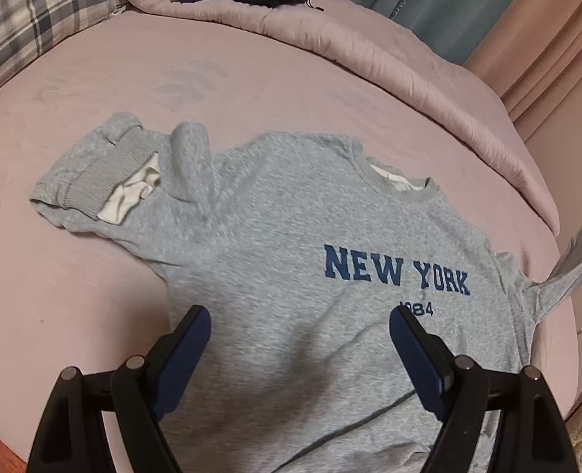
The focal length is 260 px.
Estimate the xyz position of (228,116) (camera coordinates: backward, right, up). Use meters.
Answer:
(-0.271, -0.072, 0.136)

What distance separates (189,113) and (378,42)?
0.569 m

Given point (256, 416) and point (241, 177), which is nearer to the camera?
point (256, 416)

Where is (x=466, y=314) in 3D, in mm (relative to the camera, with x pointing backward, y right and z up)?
(-243, 201, -90)

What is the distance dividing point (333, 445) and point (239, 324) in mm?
106

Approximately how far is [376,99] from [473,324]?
0.408m

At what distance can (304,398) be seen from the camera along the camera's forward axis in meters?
0.150

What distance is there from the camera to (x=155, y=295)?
16.3 centimetres

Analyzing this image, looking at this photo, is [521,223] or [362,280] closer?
[362,280]

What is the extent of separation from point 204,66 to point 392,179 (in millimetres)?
309

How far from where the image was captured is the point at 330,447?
130 millimetres

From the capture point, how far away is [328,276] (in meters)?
0.211

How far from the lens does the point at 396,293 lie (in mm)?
226

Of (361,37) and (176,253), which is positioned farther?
(361,37)

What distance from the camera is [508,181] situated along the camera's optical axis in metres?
0.522

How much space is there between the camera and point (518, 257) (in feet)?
1.209

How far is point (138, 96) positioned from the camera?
0.802 feet

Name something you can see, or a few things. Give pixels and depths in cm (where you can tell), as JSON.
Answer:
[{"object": "pink bed sheet", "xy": [88, 87]}, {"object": "neckline", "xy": [401, 182], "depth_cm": 30.5}]
